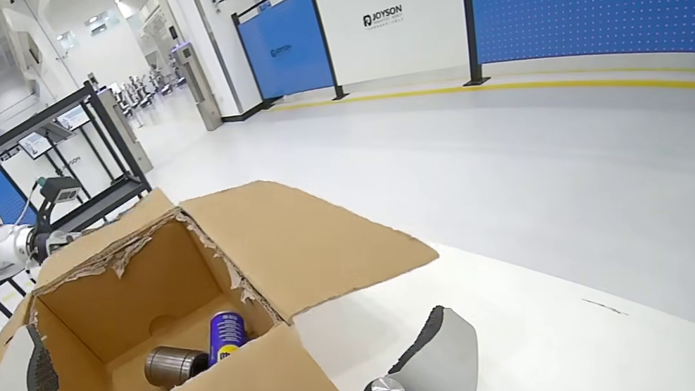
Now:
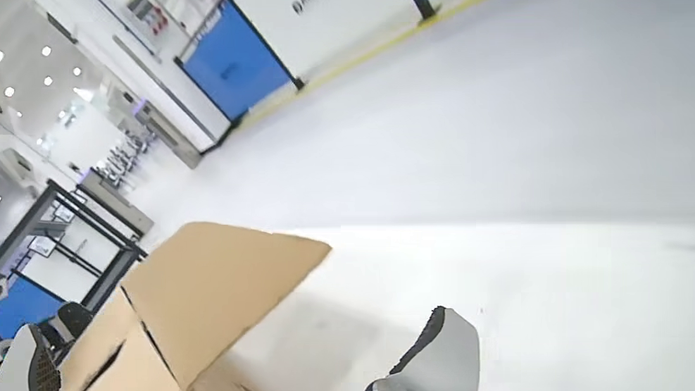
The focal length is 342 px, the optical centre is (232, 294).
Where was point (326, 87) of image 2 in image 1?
[363, 105]
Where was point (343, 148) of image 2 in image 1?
[356, 167]
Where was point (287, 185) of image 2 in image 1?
[294, 180]
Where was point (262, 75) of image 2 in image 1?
[309, 68]
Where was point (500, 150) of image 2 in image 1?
[487, 222]
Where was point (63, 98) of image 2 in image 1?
[100, 3]
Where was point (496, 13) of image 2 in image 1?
[531, 105]
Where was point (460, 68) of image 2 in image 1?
[483, 140]
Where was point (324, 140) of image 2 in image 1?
[342, 153]
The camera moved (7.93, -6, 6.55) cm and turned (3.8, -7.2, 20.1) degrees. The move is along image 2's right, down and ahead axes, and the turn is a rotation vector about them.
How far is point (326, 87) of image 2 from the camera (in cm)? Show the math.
Match in image 1: (363, 105)
Lens distortion: too large to triangulate
Depth by eye ~ 302.4 cm
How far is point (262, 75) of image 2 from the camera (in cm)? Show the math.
Match in image 1: (309, 68)
Lens distortion: too large to triangulate
Depth by eye ~ 371.9 cm
